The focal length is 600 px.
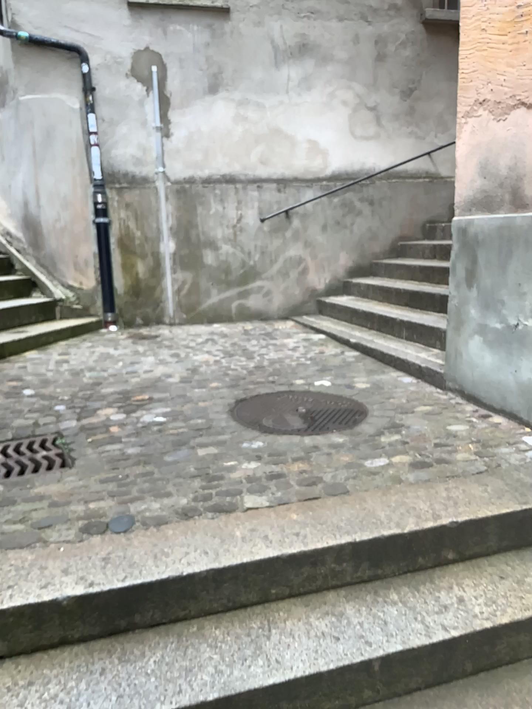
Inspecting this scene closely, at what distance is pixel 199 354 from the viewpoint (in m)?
4.40

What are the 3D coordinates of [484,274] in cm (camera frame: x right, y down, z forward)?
(109, -36, 297)

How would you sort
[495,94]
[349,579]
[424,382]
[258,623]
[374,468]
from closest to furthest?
[258,623] < [349,579] < [374,468] < [495,94] < [424,382]

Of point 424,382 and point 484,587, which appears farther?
point 424,382

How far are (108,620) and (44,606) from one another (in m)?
0.18

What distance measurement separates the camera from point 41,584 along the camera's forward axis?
166 centimetres

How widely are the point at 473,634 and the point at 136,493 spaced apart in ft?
4.00

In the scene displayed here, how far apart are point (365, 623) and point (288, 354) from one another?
107 inches

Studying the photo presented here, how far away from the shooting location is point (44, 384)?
370 cm

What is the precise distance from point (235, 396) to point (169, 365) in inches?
33.5

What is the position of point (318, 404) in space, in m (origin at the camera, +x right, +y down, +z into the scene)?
(0.29, 0.31, 3.24)

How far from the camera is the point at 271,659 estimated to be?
5.16ft

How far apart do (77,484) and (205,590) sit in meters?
0.81

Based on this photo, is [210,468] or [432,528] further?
[210,468]

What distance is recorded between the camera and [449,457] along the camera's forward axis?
8.15 ft

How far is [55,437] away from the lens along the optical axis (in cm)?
286

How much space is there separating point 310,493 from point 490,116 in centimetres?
197

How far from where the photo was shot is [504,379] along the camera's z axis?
2896 millimetres

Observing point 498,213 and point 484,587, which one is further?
point 498,213

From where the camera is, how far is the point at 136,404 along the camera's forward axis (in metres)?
3.32

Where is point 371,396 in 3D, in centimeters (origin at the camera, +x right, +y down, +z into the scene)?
(60, 28, 335)

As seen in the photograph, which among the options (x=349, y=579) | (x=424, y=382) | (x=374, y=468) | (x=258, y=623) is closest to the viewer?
(x=258, y=623)

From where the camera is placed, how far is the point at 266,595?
5.87 ft
